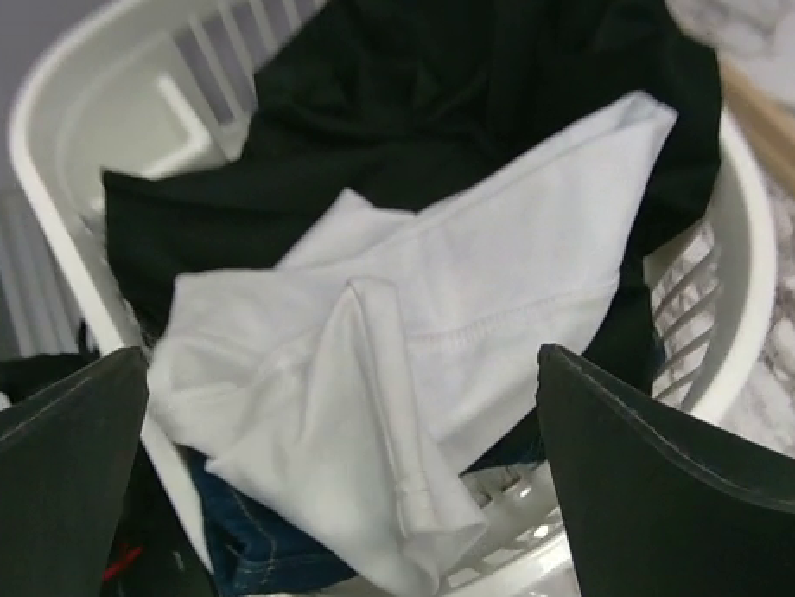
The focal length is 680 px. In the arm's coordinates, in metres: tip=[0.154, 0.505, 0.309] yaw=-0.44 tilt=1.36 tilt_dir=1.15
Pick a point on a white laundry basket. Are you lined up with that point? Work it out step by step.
White laundry basket: at (102, 80)
Going straight down, the gripper lands at: (386, 476)
Offset right in the image: about -0.183 m
Offset up in the image: about 0.266 m
Image right, in the arm's axes = (cos(yaw), sin(yaw)) = (cos(-0.44), sin(-0.44)) = (0.905, -0.426)
Image up, in the arm's axes = (-sin(yaw), cos(yaw)) = (0.426, 0.905)
Move = offset right * image right + offset up * image up = -0.183 * (0.905, -0.426) + 0.266 * (0.426, 0.905) = (-0.052, 0.319) m
Target = tip + move = (0.154, 0.505) + (-0.052, 0.319) = (0.102, 0.824) m
Length of the move = sqrt((-0.052)^2 + 0.319^2) = 0.323 m
Lined up (within 0.02 m)? 0.323 >= 0.02, so no
